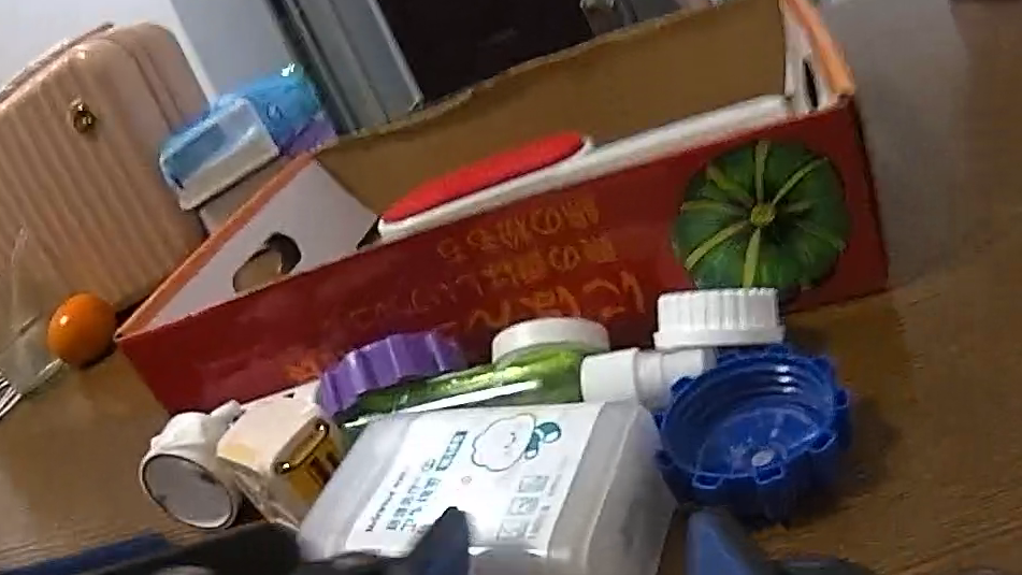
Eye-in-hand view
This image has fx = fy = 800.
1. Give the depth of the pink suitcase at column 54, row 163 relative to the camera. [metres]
Around 0.565 m.
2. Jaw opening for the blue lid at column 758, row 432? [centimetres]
About 4.9 cm.
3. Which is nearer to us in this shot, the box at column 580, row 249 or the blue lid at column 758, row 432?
That would be the blue lid.
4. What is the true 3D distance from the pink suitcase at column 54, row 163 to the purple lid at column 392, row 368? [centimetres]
It's about 52.2 cm.
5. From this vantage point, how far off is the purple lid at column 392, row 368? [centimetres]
Its depth is about 25.8 cm.
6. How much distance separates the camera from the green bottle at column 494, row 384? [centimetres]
Looks like 24.7 cm.
